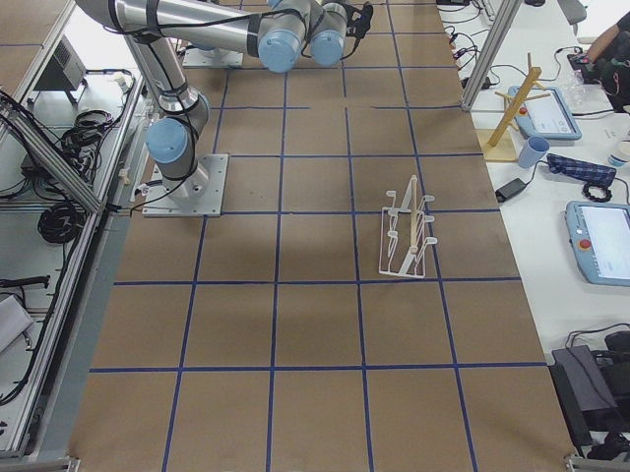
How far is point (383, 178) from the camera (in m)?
1.248
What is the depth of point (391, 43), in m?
1.623
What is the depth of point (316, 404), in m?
0.905
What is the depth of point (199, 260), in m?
1.098
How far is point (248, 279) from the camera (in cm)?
106.6
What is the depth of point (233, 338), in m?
0.984
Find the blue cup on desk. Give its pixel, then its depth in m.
(535, 147), 1.303 m
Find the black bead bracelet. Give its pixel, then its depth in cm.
(586, 188), 130.7 cm
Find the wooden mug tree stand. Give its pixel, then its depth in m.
(499, 145), 1.402 m
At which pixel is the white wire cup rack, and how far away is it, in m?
(403, 232), 1.138 m
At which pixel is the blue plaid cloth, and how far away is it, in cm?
(588, 174), 130.7 cm
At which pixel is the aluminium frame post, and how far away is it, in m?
(504, 20), 1.102 m
